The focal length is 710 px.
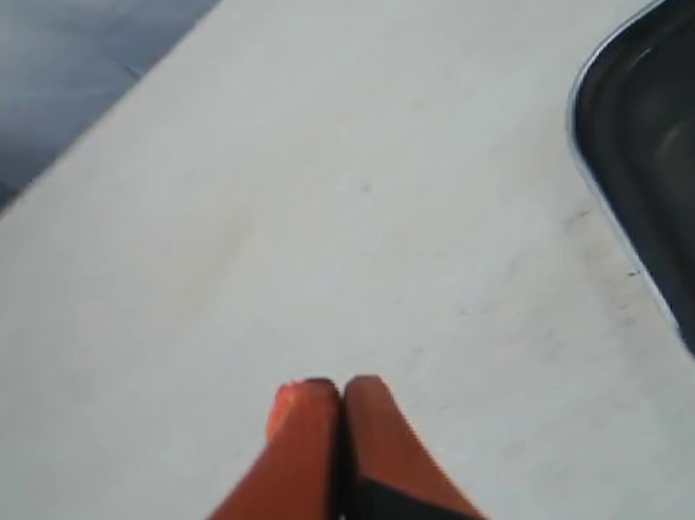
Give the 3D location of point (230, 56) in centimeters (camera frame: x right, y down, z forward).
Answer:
(-8.3, -14.6, 50.9)

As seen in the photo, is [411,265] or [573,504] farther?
[411,265]

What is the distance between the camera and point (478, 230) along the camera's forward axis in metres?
0.34

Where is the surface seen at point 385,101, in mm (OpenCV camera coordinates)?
(22, -91, 407)

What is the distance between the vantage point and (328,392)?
10.9cm

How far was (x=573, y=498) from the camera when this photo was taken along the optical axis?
28.4 cm

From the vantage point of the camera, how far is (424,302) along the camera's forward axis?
35.0 cm

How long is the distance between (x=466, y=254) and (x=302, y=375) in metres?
0.11

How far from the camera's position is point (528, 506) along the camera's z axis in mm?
293

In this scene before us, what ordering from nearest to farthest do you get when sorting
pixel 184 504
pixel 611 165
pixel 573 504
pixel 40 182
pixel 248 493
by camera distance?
pixel 248 493
pixel 611 165
pixel 573 504
pixel 184 504
pixel 40 182

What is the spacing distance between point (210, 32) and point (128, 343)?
237 mm

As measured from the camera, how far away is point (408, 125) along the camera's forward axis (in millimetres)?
391

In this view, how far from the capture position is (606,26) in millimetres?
338

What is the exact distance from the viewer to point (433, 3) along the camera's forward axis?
1.340ft

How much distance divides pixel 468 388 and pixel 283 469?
0.25m

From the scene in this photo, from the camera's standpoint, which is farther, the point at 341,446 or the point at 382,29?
the point at 382,29

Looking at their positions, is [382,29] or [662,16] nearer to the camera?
[662,16]

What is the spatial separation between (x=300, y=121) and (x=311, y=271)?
0.10 meters

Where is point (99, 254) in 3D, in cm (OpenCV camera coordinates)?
(-18.3, -0.4, 52.6)

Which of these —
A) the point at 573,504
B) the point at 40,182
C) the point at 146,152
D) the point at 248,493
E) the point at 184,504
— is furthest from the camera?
the point at 40,182

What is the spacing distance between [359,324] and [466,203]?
3.23 inches

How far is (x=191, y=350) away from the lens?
436mm

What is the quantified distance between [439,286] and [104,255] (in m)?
0.28
